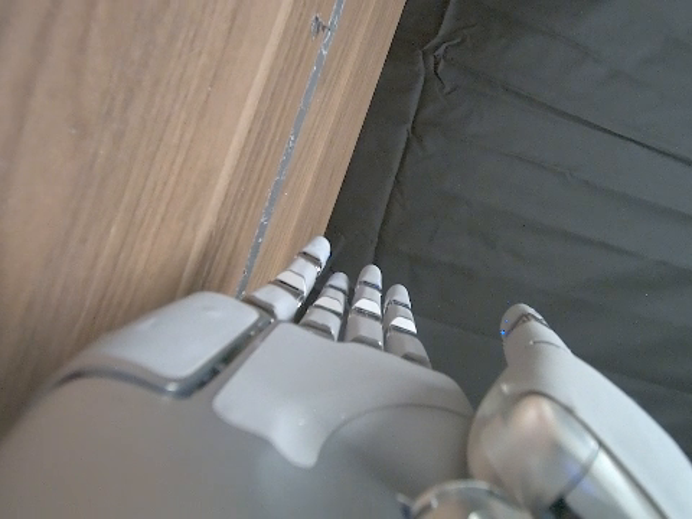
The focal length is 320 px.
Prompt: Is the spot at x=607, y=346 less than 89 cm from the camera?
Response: yes

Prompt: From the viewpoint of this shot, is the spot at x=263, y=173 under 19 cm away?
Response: no

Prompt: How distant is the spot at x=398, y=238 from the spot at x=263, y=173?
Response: The straight-line distance between the spot at x=263, y=173 and the spot at x=398, y=238 is 32.8 cm.

